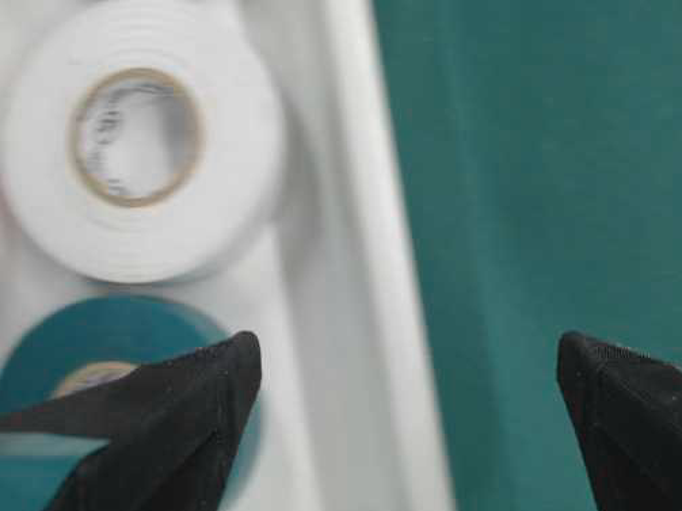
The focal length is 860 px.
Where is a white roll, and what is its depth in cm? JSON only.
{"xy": [141, 142], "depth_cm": 24.5}
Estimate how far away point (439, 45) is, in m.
0.236
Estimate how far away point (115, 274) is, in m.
0.227
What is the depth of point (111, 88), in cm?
23.0
